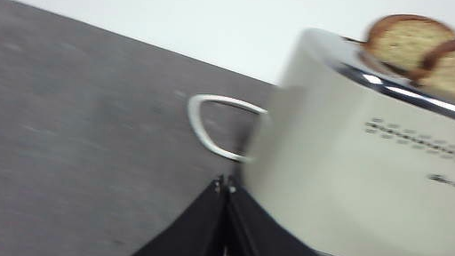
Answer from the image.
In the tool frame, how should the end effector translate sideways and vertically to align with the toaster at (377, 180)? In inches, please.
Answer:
4.7 inches right, 3.7 inches down.
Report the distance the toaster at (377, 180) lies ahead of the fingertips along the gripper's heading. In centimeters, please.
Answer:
~17.5 centimeters.
